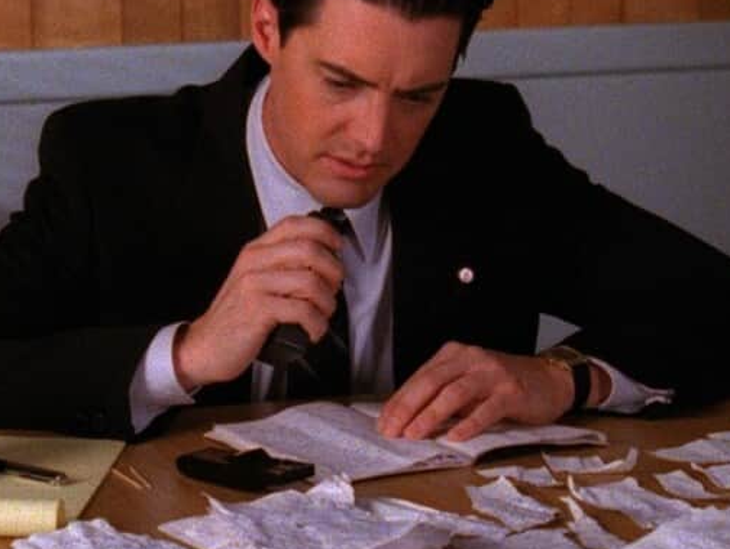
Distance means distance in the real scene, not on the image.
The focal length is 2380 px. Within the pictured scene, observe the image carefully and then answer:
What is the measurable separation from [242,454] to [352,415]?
0.58 feet

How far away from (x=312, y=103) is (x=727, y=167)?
2064mm

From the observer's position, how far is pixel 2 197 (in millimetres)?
3873

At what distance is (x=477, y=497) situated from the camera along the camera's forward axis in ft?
6.59

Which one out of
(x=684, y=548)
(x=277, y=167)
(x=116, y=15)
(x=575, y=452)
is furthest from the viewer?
(x=116, y=15)

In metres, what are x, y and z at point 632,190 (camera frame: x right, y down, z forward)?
(0.48, -0.15, 4.33)

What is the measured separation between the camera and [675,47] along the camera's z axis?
4309mm

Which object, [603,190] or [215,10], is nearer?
[603,190]

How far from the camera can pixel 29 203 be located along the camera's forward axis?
101 inches

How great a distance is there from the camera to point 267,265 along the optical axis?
220 cm

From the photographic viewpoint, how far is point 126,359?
2.24m

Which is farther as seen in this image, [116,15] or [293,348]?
[116,15]

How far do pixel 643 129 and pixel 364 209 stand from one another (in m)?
1.74

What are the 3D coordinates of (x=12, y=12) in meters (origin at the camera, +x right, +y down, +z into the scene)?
(-0.57, -0.42, 3.84)

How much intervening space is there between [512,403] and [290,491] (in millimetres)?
321

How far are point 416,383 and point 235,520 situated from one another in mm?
375

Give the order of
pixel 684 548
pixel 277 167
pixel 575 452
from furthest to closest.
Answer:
pixel 277 167
pixel 575 452
pixel 684 548

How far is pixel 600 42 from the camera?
4238 millimetres

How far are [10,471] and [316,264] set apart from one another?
0.35 meters

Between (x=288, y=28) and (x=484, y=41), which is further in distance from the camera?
(x=484, y=41)

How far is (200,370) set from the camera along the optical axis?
2.25 meters

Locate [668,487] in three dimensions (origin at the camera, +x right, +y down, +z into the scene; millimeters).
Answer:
(260, 183, 2049)

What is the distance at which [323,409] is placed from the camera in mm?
2302
